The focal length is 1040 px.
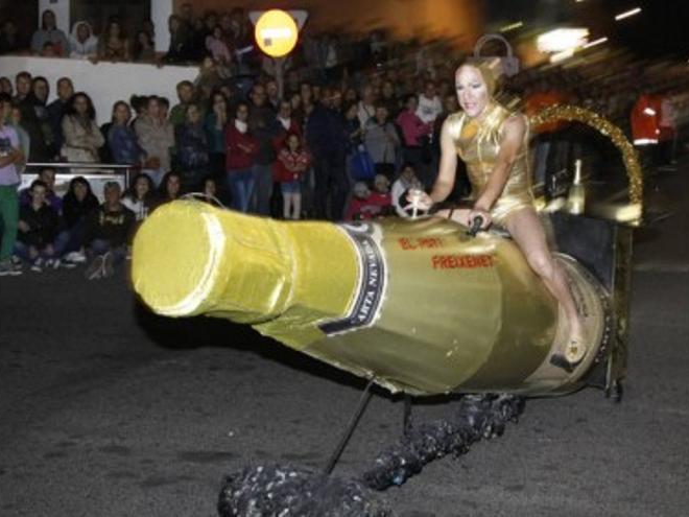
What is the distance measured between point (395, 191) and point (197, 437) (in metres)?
7.98

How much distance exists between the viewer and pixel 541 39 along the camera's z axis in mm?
29268

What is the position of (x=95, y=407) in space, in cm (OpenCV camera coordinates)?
(-148, 88, 609)

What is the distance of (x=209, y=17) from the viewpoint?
1607cm

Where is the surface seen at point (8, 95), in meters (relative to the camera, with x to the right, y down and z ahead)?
(-3.62, -1.76, 11.05)

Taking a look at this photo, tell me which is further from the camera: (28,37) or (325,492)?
(28,37)

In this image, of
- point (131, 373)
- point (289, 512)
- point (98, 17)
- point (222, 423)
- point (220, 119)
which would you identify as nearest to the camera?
point (289, 512)

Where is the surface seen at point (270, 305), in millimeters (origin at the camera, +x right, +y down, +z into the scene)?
(-228, 146, 3208)

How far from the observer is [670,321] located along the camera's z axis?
8586mm

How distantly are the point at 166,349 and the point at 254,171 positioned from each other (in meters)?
5.91

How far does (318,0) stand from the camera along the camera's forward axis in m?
20.2

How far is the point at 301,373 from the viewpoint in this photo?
692 cm

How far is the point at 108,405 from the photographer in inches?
242

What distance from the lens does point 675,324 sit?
8.46 metres

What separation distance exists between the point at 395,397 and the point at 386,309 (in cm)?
277

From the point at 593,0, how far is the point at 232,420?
1541 inches

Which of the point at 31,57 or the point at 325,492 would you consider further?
the point at 31,57

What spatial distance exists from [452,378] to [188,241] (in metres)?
1.38

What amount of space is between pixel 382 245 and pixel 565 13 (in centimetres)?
3243

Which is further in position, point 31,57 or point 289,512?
point 31,57

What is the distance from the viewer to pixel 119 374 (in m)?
6.89

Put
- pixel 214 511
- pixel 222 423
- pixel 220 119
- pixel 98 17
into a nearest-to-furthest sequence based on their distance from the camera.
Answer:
pixel 214 511
pixel 222 423
pixel 220 119
pixel 98 17

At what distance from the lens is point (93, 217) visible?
11.8 meters
